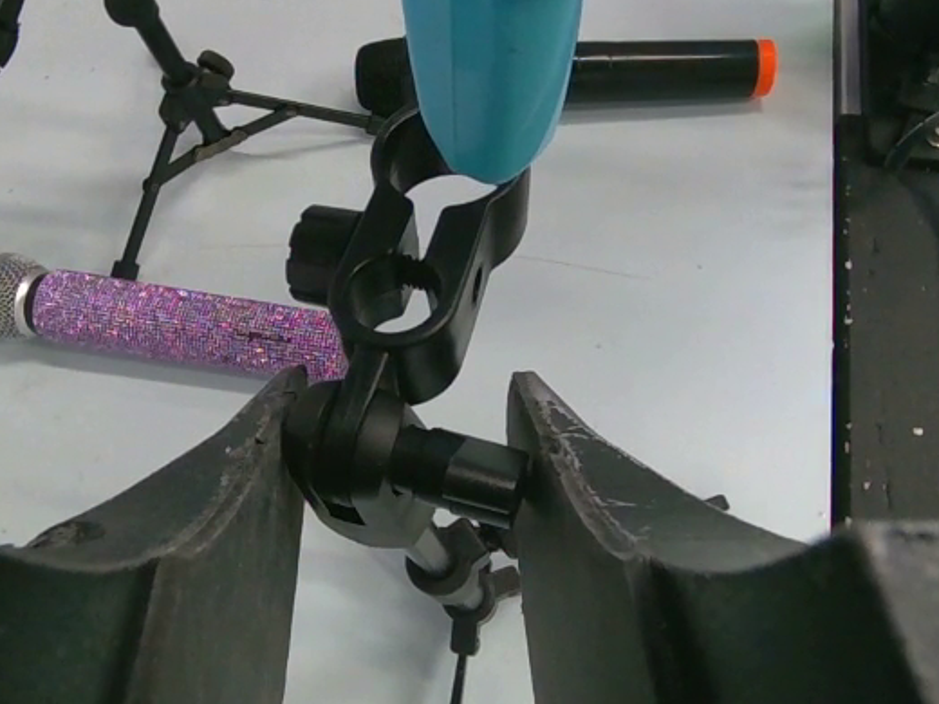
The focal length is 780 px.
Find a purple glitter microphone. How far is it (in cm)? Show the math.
Location: (20, 302)
Endpoints: (144, 358), (154, 286)
Size in pixels = √((154 − 144)² + (358 − 286)²) = 73 px
True size ≈ 3.9 cm
Depth = focal length × true size ÷ size in pixels = 780 × 3.9 ÷ 73 = 41.7 cm
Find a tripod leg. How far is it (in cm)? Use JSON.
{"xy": [127, 266], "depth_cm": 45.5}
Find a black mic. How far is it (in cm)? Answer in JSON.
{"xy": [622, 71], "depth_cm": 44.9}
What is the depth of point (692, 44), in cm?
44.6
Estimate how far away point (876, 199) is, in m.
0.42
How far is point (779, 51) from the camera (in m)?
0.47
